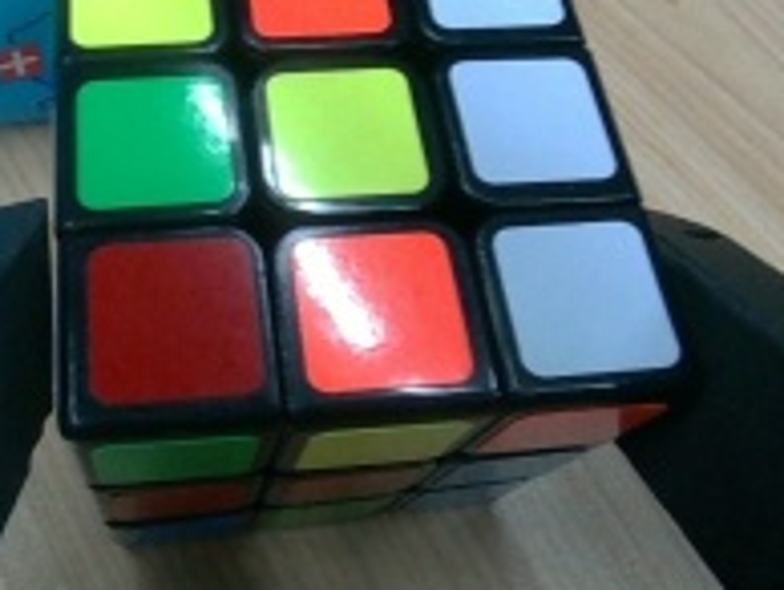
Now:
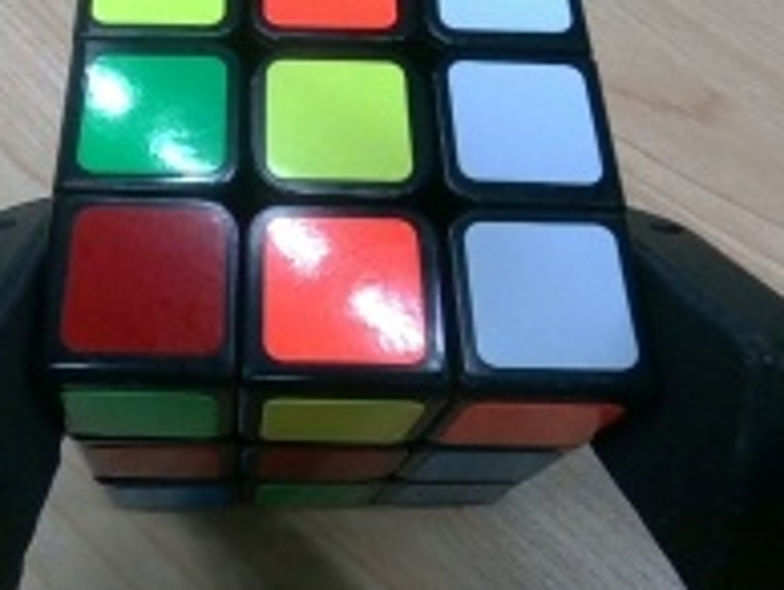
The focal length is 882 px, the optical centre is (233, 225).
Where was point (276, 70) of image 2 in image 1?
moved
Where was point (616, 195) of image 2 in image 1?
on the gripper
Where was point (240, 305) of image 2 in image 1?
moved
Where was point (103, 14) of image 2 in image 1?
moved
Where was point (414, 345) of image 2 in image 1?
moved
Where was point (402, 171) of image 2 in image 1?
moved
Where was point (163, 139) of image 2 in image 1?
moved
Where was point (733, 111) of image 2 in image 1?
out of view
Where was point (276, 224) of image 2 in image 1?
moved
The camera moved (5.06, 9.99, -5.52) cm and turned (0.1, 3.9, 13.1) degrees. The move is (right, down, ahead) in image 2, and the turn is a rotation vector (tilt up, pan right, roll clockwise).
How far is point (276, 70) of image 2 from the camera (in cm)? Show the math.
In image 1: it moved, so can't triangulate
Estimated depth ≈ 7.9 cm
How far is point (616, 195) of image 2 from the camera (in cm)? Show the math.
In image 1: it moves with the camera, so can't triangulate
Estimated depth ≈ 7.5 cm
